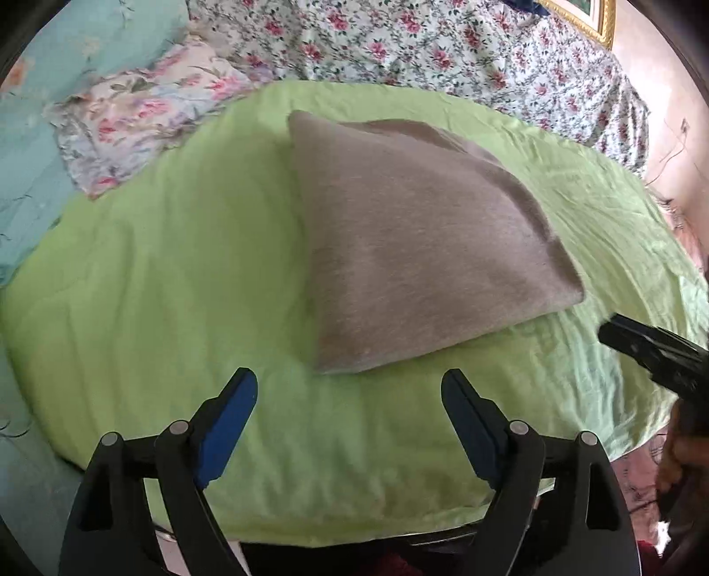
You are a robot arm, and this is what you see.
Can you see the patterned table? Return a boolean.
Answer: False
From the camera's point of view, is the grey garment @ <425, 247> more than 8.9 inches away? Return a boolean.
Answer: False
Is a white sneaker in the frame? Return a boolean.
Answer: False
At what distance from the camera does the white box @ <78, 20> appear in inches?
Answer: Not visible.
